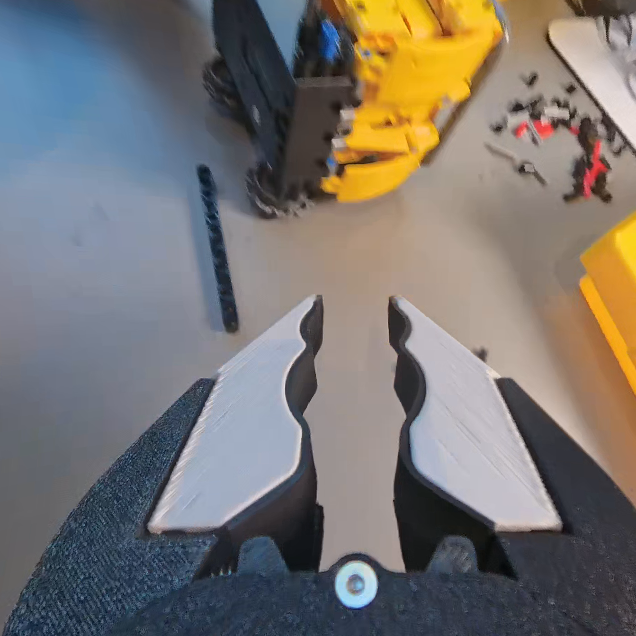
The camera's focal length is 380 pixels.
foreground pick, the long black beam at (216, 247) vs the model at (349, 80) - the model
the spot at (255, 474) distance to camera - 71 mm
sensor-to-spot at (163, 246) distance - 218 mm
